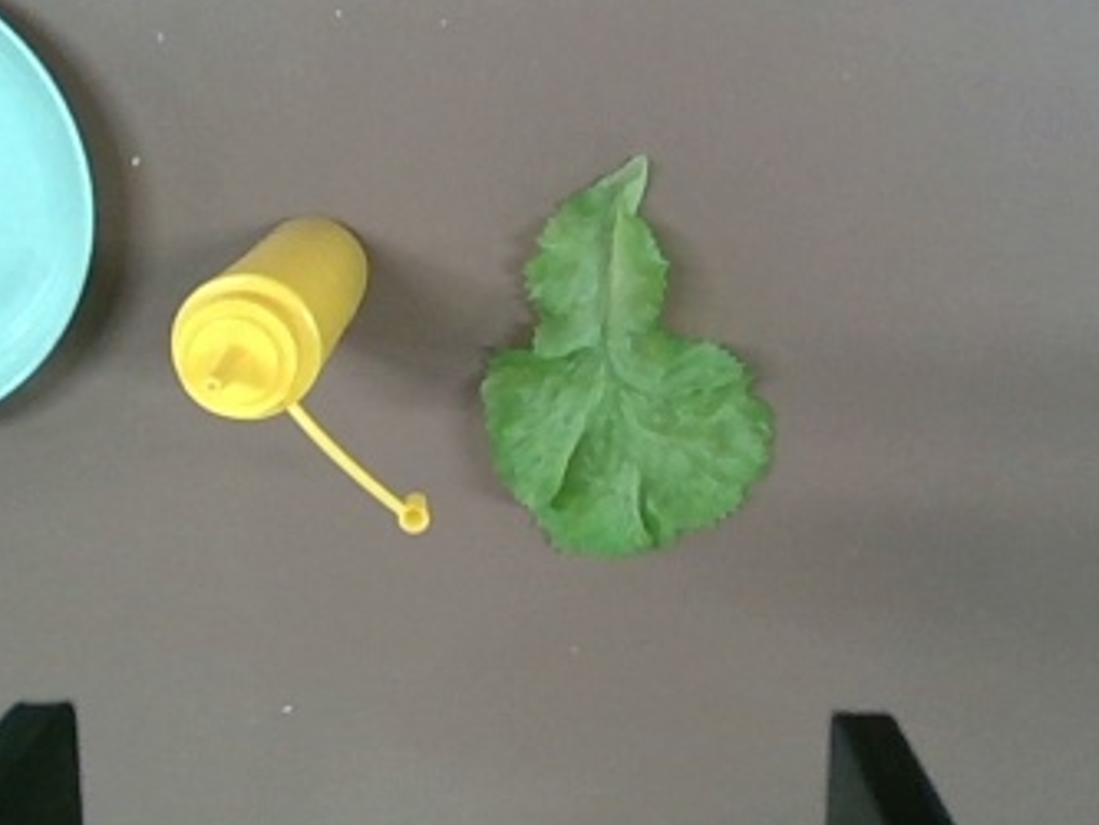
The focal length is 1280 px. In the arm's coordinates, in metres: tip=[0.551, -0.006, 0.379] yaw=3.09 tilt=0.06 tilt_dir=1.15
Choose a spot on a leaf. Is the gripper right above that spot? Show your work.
Leaf: pixel (632, 427)
Where the gripper would land: (534, 266)
Gap right in the image: about 0.040 m
Gap up in the image: about -0.069 m
Image right, in the arm's axes = (cos(yaw), sin(yaw)) = (cos(3.09), sin(3.09)) = (-0.999, 0.052)
Image up, in the arm's axes = (-sin(yaw), cos(yaw)) = (-0.052, -0.999)
Move = gap right * image right + gap up * image up = 0.040 * (-0.999, 0.052) + (-0.069) * (-0.052, -0.999) = (-0.036, 0.071) m
Target = tip + move = (0.551, -0.006) + (-0.036, 0.071) = (0.515, 0.065) m
Length of the move = sqrt((-0.036)^2 + 0.071^2) = 0.080 m
Lined up (within 0.02 m)? 0.080 >= 0.02, so no
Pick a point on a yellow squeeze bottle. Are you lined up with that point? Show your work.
Yellow squeeze bottle: pixel (259, 334)
Where the gripper would land: (534, 266)
Gap right in the image: about -0.081 m
Gap up in the image: about 0.003 m
Image right, in the arm's axes = (cos(yaw), sin(yaw)) = (cos(3.09), sin(3.09)) = (-0.999, 0.052)
Image up, in the arm's axes = (-sin(yaw), cos(yaw)) = (-0.052, -0.999)
Move = gap right * image right + gap up * image up = -0.081 * (-0.999, 0.052) + 0.003 * (-0.052, -0.999) = (0.081, -0.007) m
Target = tip + move = (0.551, -0.006) + (0.081, -0.007) = (0.632, -0.013) m
Length of the move = sqrt(0.081^2 + (-0.007)^2) = 0.081 m
Lined up (within 0.02 m)? 0.081 >= 0.02, so no
